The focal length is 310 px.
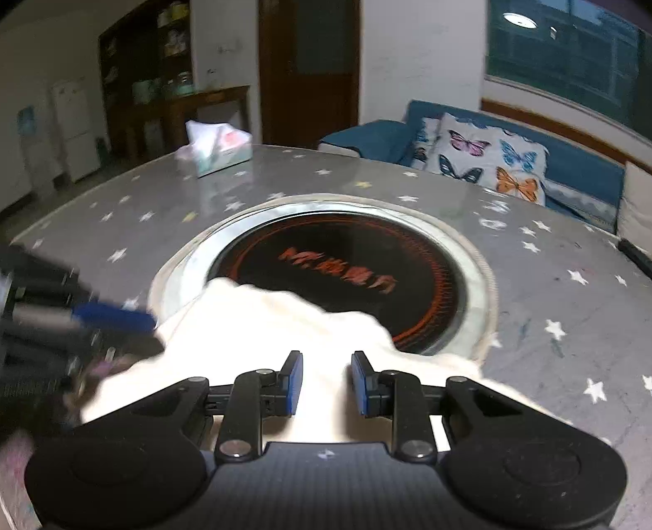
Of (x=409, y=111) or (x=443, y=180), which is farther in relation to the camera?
(x=409, y=111)

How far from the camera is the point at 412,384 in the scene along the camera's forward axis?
0.084 m

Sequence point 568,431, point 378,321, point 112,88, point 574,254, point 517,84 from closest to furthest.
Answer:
1. point 568,431
2. point 378,321
3. point 574,254
4. point 517,84
5. point 112,88

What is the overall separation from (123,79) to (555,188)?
4515mm

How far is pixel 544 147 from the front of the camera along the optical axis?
3.964ft

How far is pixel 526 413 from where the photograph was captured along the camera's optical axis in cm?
5.9

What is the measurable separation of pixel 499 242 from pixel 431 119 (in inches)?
59.27

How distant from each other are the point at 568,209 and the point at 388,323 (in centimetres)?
170.1

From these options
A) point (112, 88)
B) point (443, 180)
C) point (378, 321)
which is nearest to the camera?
point (378, 321)

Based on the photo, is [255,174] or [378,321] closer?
[378,321]

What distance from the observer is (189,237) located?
324 mm

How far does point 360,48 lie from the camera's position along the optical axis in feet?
5.415

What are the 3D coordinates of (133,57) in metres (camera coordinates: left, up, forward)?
(2.317, 2.572, 2.558)

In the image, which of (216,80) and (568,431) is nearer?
(568,431)

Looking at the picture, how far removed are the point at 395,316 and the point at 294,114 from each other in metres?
2.393

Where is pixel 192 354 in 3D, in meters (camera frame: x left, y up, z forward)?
(0.076, -0.050, 0.159)

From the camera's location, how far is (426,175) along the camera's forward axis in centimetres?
50.1

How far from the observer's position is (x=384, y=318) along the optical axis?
0.756 ft

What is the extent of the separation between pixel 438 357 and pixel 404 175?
1.249ft

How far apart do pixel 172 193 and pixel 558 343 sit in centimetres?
53.3

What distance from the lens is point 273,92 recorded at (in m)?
2.181

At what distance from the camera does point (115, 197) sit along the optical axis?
454 millimetres

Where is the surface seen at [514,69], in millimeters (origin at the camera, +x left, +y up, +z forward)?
(-1421, 1510, 1658)
